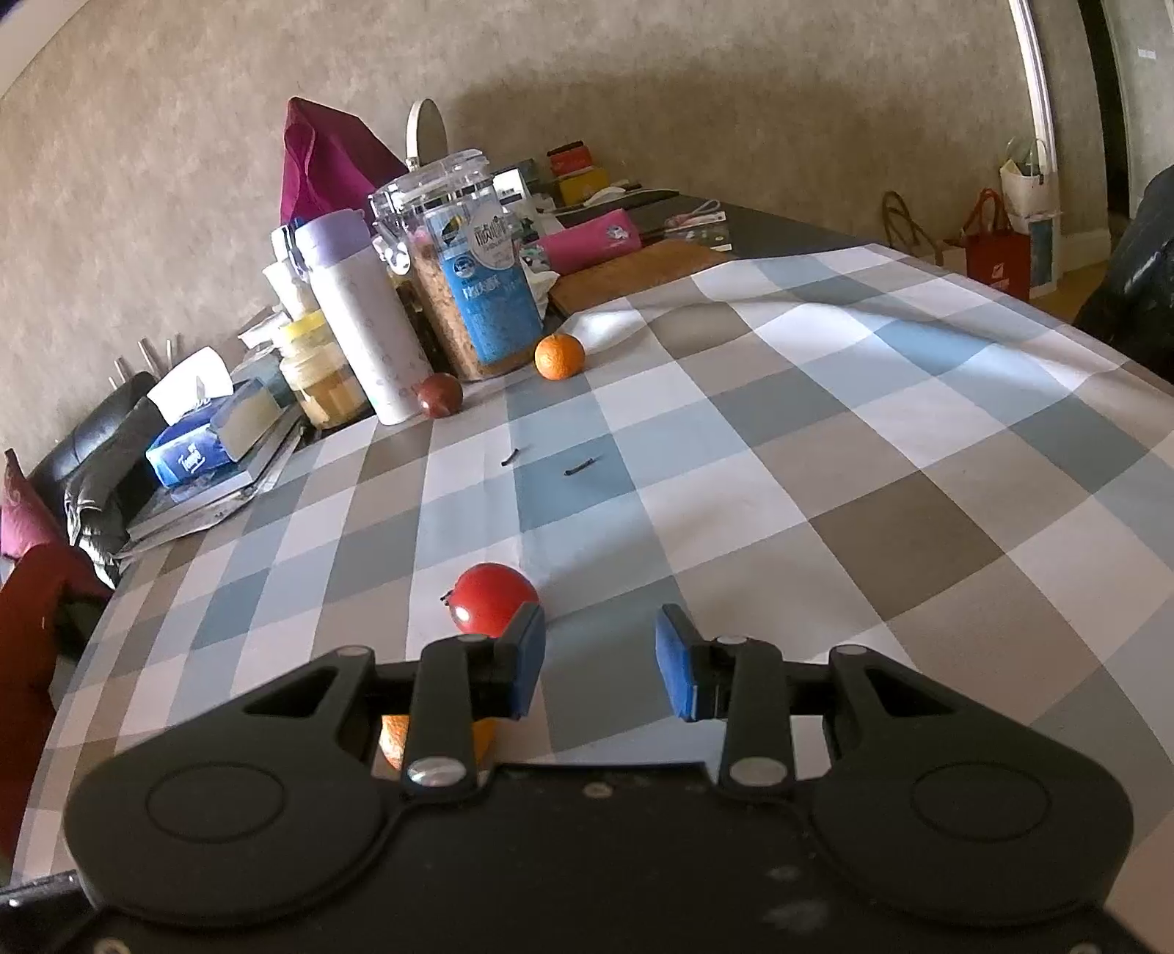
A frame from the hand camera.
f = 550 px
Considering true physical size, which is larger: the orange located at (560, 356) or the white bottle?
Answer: the white bottle
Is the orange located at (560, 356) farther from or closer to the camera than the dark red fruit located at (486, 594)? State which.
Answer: farther
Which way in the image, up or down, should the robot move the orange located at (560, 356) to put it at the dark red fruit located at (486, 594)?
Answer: down
